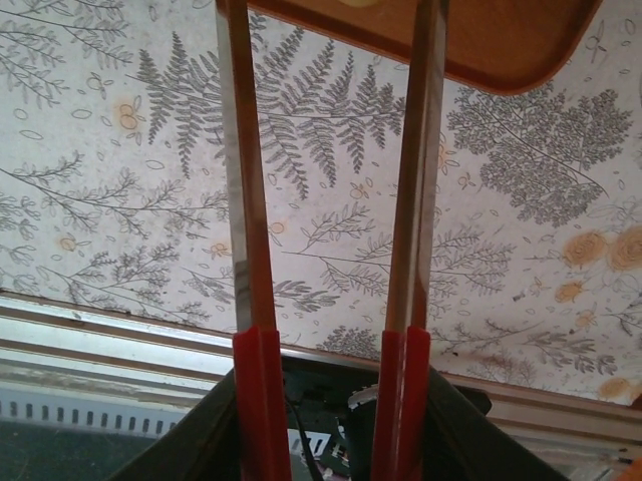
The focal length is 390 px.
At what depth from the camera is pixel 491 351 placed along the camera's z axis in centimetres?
32.8

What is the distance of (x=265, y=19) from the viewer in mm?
198

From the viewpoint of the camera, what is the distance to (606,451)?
1.341 ft

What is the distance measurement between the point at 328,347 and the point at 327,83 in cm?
19.5

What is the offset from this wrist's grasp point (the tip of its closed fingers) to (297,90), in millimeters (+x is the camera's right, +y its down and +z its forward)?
(-16, -117, 120)

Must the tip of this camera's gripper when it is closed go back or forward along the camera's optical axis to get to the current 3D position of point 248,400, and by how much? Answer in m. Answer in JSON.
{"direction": "back", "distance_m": 0.027}

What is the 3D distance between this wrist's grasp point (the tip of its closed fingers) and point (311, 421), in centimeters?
27.9

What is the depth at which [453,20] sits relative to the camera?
20.3cm

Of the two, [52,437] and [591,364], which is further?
[591,364]

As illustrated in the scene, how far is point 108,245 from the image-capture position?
25.1 cm

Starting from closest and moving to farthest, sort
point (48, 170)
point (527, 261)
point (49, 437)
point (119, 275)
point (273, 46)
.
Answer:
point (273, 46) < point (48, 170) < point (119, 275) < point (527, 261) < point (49, 437)

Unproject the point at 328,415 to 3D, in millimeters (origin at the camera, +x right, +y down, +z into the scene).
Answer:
(5, 149, 339)

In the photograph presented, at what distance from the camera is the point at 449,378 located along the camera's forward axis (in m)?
0.34

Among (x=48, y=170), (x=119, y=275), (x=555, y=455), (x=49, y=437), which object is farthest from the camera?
(x=555, y=455)

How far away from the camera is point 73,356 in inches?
11.43

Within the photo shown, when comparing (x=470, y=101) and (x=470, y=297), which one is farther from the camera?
(x=470, y=297)

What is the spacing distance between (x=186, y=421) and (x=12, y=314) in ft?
0.93

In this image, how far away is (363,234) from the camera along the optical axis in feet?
0.86

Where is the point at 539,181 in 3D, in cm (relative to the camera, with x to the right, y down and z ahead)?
(14.2, -4.1, 25.5)

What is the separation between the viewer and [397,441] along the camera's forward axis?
66 mm

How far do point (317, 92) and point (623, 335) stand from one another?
1.078 feet

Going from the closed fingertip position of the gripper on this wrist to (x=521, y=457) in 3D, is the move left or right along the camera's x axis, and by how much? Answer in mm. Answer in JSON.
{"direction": "right", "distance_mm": 25}

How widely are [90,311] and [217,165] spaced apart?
143 mm

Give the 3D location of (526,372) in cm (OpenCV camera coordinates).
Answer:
(18.1, 11.4, 34.5)

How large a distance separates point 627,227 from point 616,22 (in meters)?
0.14

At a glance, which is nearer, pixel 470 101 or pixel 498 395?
pixel 470 101

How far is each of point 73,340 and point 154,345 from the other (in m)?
0.06
